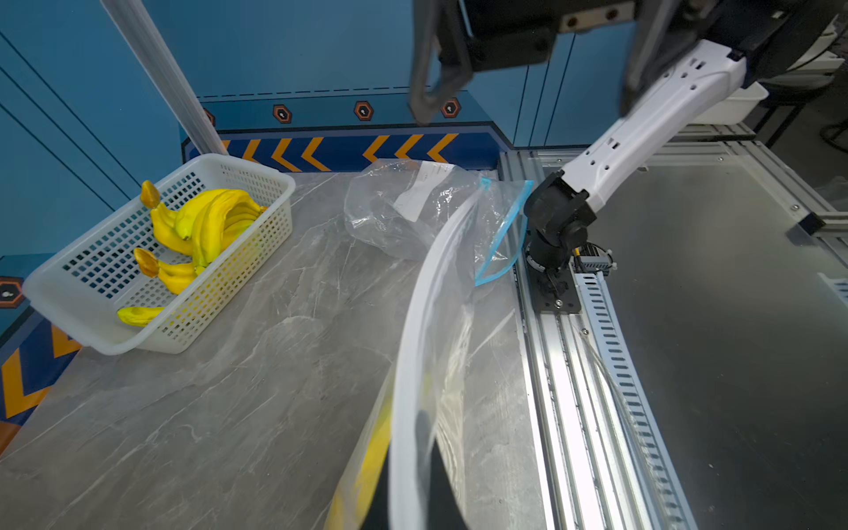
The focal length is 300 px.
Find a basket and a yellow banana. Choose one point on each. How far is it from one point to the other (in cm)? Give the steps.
Basket: at (89, 282), depth ≈ 49.5 cm
Yellow banana: at (183, 221), depth ≈ 48.9 cm
Gap in the image plane ≈ 18.8 cm
Depth gap = 49.5 - 48.9 = 0.6 cm
Total distance = sqrt(gap in the image plane^2 + depth gap^2) = sqrt(18.8^2 + 0.6^2) = 18.8 cm
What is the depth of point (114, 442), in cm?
39.7
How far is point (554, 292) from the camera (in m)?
0.474
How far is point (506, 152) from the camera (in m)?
0.716
